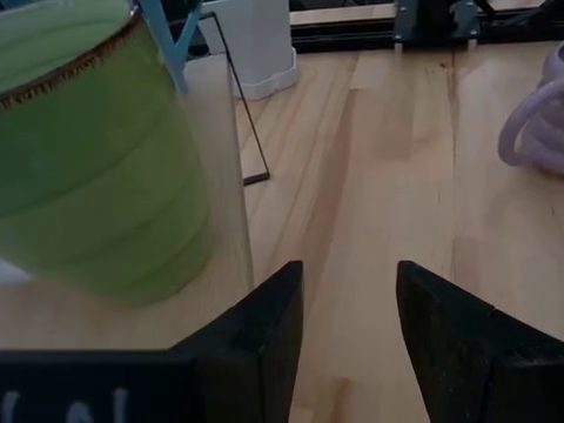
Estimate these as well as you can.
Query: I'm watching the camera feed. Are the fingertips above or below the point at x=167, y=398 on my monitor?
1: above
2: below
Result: 1
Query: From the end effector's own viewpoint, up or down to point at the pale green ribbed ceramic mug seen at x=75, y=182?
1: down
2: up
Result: 2
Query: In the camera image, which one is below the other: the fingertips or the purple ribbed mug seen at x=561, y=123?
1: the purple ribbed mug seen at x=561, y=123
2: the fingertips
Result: 2
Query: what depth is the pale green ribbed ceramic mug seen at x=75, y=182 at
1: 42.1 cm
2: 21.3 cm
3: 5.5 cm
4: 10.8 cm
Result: 4
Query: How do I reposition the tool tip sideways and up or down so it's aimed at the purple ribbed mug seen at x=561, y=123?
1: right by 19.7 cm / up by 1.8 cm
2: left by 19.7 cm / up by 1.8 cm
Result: 1
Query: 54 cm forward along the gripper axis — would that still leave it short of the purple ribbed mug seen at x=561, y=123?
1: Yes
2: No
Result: 2
